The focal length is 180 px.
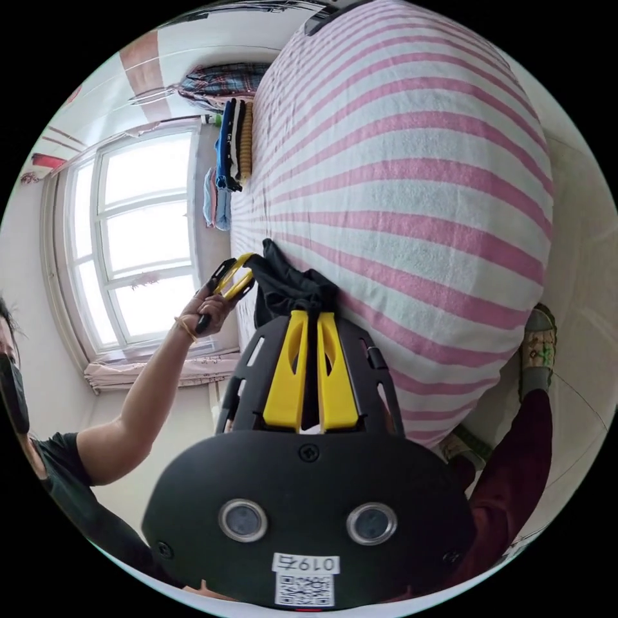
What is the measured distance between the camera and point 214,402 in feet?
6.61

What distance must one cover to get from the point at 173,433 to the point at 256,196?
2.63m

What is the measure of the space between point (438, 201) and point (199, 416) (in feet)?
8.86

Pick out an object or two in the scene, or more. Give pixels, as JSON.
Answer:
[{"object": "bright window", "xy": [141, 238]}, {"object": "gathered black cloth", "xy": [289, 283]}]

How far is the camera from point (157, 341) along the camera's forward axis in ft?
6.80

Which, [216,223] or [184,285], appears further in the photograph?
[184,285]

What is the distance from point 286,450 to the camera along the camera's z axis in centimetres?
4.5

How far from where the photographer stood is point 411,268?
11.0cm

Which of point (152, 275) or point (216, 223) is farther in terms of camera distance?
point (152, 275)

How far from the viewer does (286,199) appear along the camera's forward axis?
0.947 ft

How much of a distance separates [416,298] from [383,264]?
0.04 metres

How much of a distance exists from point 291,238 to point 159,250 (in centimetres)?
258.3

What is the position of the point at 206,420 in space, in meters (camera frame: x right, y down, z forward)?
(-1.322, 1.339, 1.803)

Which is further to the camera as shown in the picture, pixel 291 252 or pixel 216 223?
pixel 216 223

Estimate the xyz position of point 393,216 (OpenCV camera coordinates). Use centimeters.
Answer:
(5.8, -6.9, 11.0)

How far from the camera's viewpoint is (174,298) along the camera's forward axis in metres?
2.09

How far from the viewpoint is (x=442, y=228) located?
8.6 cm

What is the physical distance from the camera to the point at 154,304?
77.44 inches
